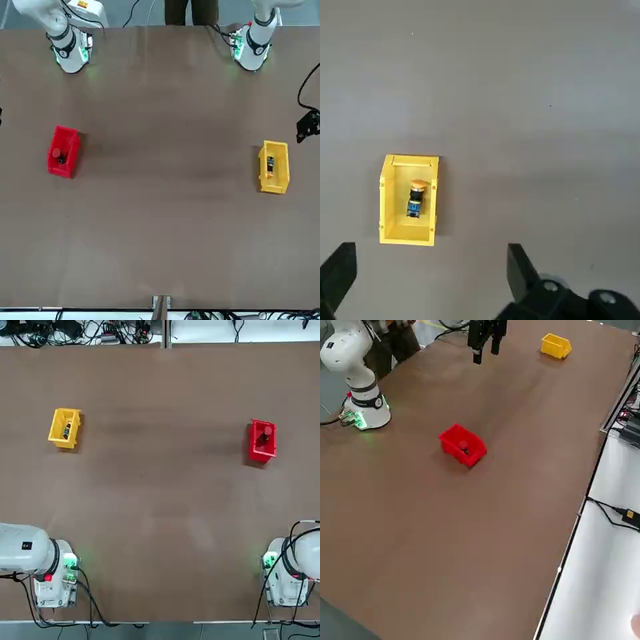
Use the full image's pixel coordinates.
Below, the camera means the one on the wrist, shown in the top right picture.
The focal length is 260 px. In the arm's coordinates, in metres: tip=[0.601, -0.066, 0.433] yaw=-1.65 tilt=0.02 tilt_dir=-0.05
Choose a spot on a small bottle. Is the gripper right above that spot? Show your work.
Small bottle: at (415, 197)
Where the gripper would land: (446, 165)
Error right in the image ≈ -0.067 m
Error up in the image ≈ -0.066 m
Image right, in the arm's axes = (cos(yaw), sin(yaw)) = (cos(-1.65), sin(-1.65)) = (-0.079, -0.997)
Image up, in the arm's axes = (-sin(yaw), cos(yaw)) = (0.997, -0.079)
Move = error right × image right + error up × image up = -0.067 × (-0.079, -0.997) + (-0.066) × (0.997, -0.079) = (-0.061, 0.072) m
Target = tip + move = (0.601, -0.066) + (-0.061, 0.072) = (0.540, 0.006) m
Distance to move = √((-0.061)² + 0.072²) = 0.094 m
Lined up (within 0.02 m)? 0.094 ≥ 0.02, so no
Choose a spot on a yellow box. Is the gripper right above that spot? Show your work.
Yellow box: at (386, 200)
Where the gripper would land: (446, 165)
Error right in the image ≈ -0.126 m
Error up in the image ≈ -0.068 m
Image right, in the arm's axes = (cos(yaw), sin(yaw)) = (cos(-1.65), sin(-1.65)) = (-0.079, -0.997)
Image up, in the arm's axes = (-sin(yaw), cos(yaw)) = (0.997, -0.079)
Move = error right × image right + error up × image up = -0.126 × (-0.079, -0.997) + (-0.068) × (0.997, -0.079) = (-0.058, 0.131) m
Target = tip + move = (0.601, -0.066) + (-0.058, 0.131) = (0.543, 0.065) m
Distance to move = √((-0.058)² + 0.131²) = 0.143 m
Lined up (within 0.02 m)? 0.143 ≥ 0.02, so no
